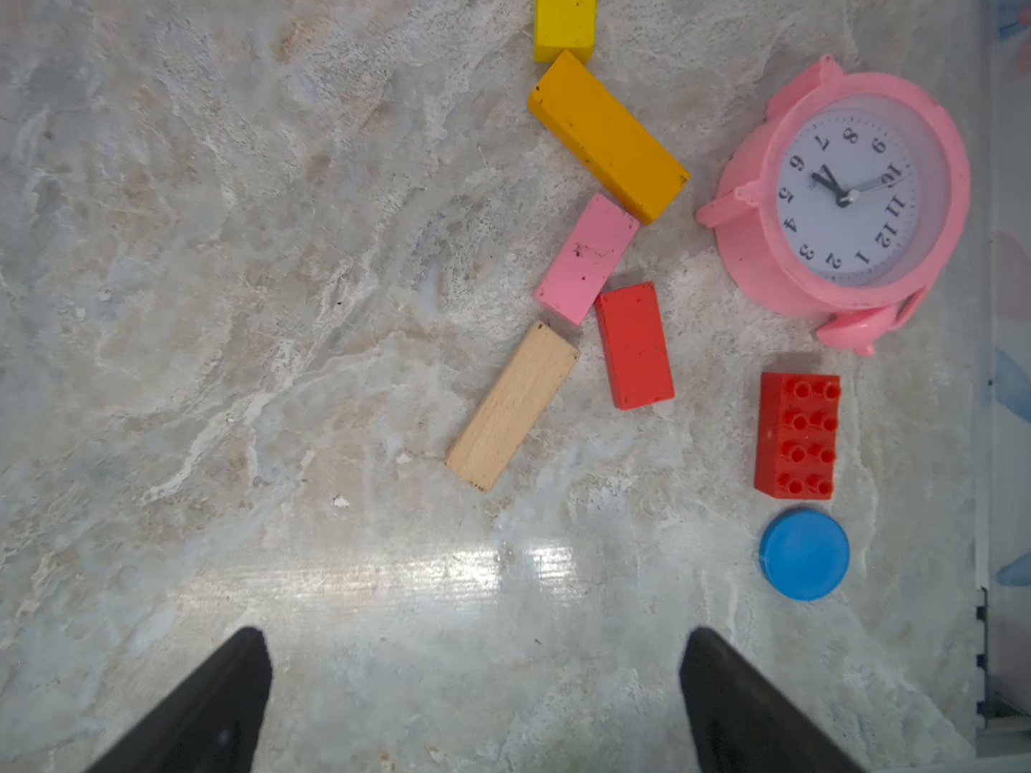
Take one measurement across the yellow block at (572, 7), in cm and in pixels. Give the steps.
Real size ≈ 3.2 cm
Edge pixels: (535, 6), (596, 8)
Size in the image = √((596 - 535)² + (8 - 6)²) = 61 px
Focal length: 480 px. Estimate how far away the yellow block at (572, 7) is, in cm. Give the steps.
Distance from the camera = focal length × real size / size in the image = 480 × 3.2 / 61 = 25.2 cm
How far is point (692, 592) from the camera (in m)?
0.286
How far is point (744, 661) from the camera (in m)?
0.079
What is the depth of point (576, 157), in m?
0.269
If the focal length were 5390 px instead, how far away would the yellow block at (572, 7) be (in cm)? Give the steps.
Distance from the camera = focal length × real size / size in the image = 5390 × 3.2 / 61 = 282.8 cm
